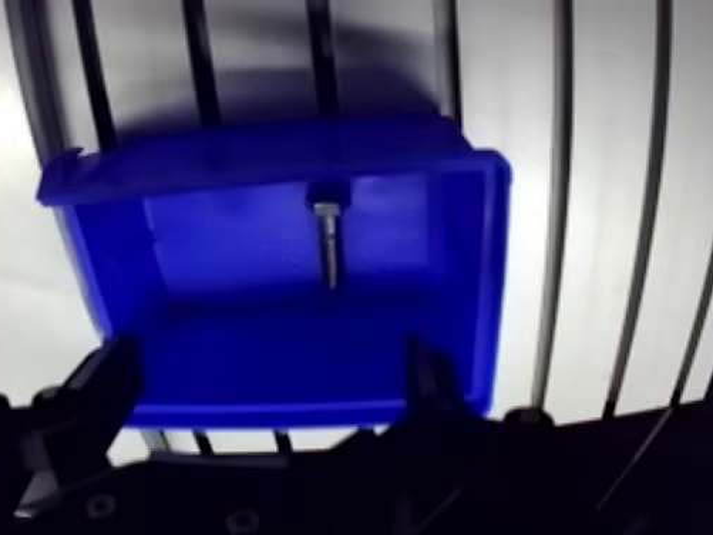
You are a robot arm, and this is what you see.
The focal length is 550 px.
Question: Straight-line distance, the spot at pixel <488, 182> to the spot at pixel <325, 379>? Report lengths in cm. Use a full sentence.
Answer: The 3D distance between the spot at pixel <488, 182> and the spot at pixel <325, 379> comes to 10.2 centimetres.

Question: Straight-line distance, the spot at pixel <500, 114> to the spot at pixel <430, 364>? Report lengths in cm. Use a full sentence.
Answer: The 3D distance between the spot at pixel <500, 114> and the spot at pixel <430, 364> comes to 12.4 centimetres.

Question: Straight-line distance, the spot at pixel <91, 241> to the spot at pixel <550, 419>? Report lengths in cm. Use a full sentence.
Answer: The 3D distance between the spot at pixel <91, 241> and the spot at pixel <550, 419> comes to 18.5 centimetres.

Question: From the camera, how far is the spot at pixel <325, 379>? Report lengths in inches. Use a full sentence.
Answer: From where the picture was taken, the spot at pixel <325, 379> is about 8.4 inches away.

